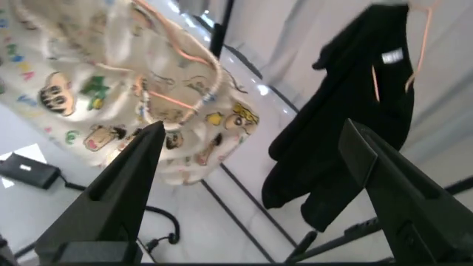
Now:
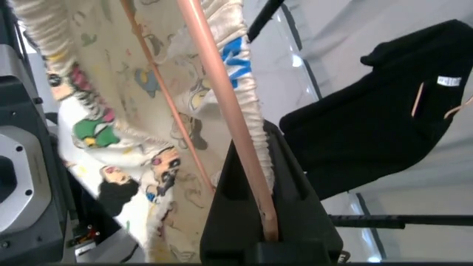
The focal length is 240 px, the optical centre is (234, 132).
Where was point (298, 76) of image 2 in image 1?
[271, 101]
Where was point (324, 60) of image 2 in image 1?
[286, 79]
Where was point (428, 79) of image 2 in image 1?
[375, 60]
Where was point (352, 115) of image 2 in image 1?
[328, 120]
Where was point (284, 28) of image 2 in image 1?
[240, 66]
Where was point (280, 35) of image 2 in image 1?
[239, 74]
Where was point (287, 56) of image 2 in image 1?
[253, 89]
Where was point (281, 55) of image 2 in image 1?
[246, 89]
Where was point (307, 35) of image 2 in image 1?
[261, 64]
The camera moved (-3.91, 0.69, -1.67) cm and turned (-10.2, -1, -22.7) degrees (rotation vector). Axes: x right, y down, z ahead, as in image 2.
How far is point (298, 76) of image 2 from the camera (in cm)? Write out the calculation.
Same point in image 1: (271, 101)
Lens distortion: small
Corrected for the turn = (271, 101) rotated by (10.2, 1, 22.7) degrees = (295, 76)
Shift in x = 295 - 298 = -3 px, too small to triangulate
Depth by eye ~ 163.3 cm
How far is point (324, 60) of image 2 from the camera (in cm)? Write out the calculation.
Same point in image 1: (286, 79)
Lens distortion: small
Corrected for the turn = (286, 79) rotated by (10.2, 1, 22.7) degrees = (319, 60)
Shift in x = 319 - 324 = -5 px, too small to triangulate
Depth by eye ~ 158.5 cm
